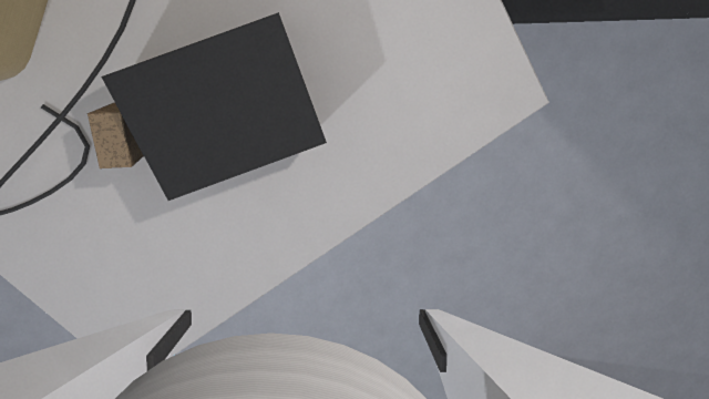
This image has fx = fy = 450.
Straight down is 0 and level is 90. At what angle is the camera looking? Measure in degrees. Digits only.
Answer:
22
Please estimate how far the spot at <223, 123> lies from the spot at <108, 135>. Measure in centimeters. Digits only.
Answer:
9
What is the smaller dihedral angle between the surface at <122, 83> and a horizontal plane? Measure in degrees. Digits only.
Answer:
0
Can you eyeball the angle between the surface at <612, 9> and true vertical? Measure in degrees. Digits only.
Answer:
0
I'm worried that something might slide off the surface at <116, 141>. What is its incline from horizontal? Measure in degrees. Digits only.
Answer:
0
